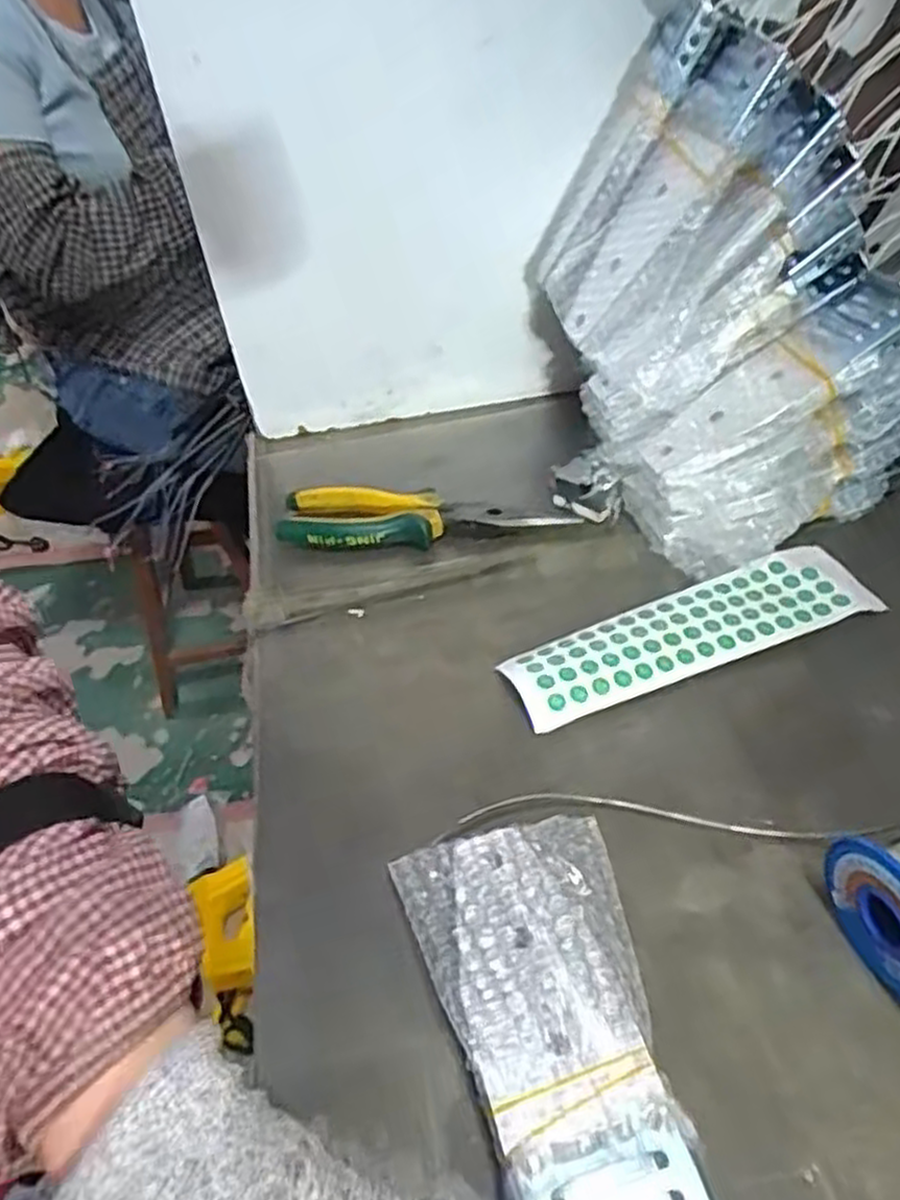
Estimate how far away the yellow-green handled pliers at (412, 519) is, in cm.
53.7
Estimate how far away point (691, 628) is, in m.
0.448
